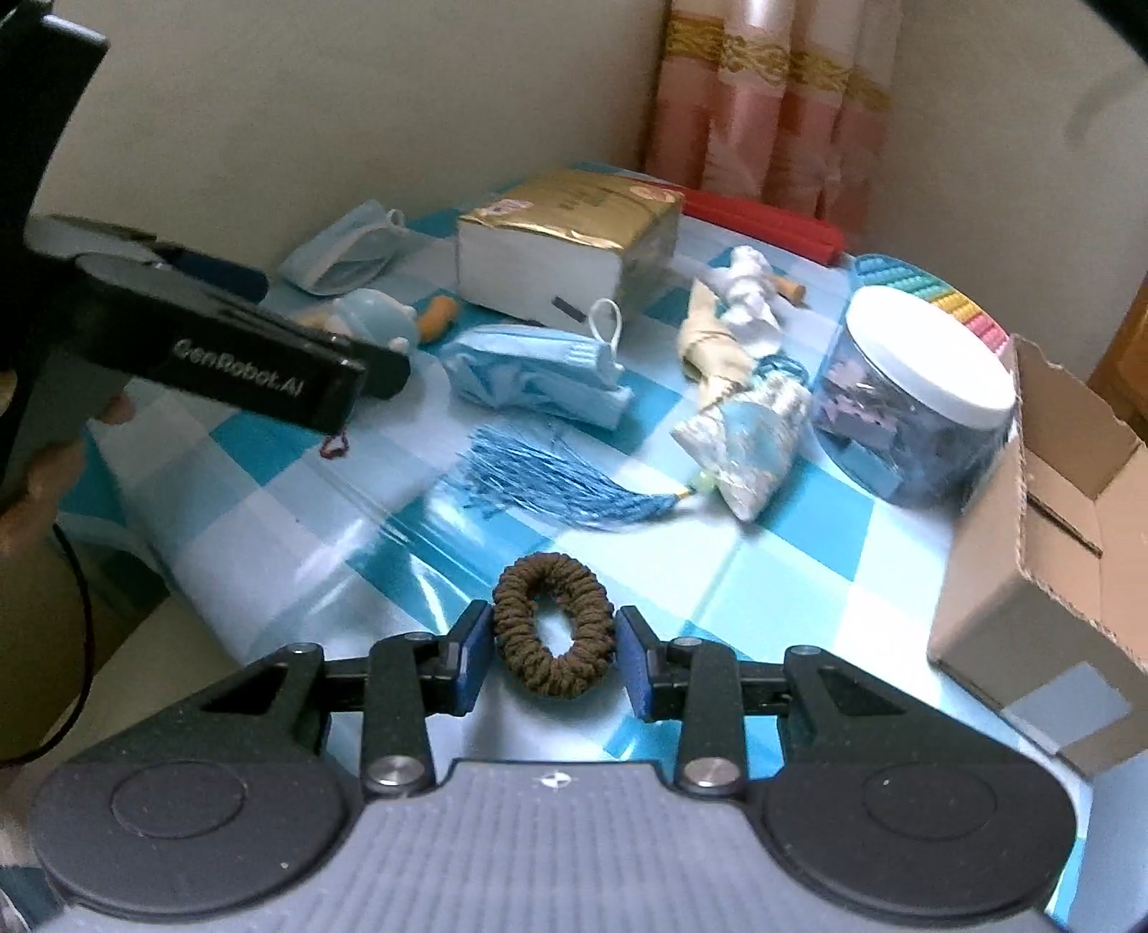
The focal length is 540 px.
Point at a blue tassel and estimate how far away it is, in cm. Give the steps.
Position in the image: (504, 471)
Edges: (463, 456), (672, 509)
Span in the image = √((672 − 463)² + (509 − 456)²) = 216 px
Physical span ≈ 8.6 cm
Depth = focal length × physical span / span in the image = 540 × 8.6 / 216 = 21.5 cm
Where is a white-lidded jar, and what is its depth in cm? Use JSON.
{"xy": [915, 402], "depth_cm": 18.9}
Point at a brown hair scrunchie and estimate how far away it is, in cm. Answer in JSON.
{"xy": [556, 575], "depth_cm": 16.2}
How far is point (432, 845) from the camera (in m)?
0.05
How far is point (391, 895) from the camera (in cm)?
3.9
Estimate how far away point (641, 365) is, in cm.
26.9
